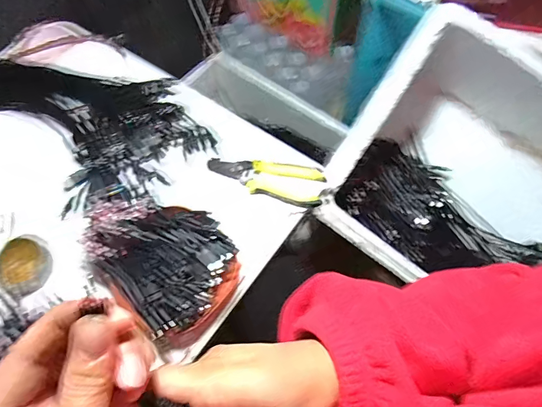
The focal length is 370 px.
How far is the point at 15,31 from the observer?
25.18 inches

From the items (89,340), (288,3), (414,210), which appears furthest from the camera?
(288,3)

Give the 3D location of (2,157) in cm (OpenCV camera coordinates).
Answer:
(-38.9, -6.7, 54.0)

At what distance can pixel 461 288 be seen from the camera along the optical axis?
11.93 inches

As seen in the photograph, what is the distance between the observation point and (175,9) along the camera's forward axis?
0.858 m

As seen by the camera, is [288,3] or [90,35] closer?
[90,35]

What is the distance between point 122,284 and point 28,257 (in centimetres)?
15.4

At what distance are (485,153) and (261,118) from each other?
0.587 m

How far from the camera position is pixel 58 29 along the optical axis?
65.4 cm

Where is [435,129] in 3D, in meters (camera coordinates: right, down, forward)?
(0.333, -0.149, 0.755)

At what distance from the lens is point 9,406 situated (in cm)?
16.5

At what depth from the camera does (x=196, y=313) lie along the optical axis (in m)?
0.394

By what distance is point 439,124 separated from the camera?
2.449 feet

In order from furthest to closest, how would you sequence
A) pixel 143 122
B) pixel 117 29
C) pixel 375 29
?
1. pixel 117 29
2. pixel 375 29
3. pixel 143 122

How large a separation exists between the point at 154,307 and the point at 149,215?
0.353ft

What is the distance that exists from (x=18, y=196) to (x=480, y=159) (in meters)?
0.812

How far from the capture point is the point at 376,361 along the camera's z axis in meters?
0.228

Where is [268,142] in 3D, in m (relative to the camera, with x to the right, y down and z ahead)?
(-0.004, -0.086, 0.530)

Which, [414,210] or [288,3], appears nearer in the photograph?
[414,210]

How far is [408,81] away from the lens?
51.9 centimetres

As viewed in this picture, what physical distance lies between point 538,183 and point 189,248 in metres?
0.671

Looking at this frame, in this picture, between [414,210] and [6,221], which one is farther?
[414,210]

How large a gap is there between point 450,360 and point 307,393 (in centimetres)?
10.1
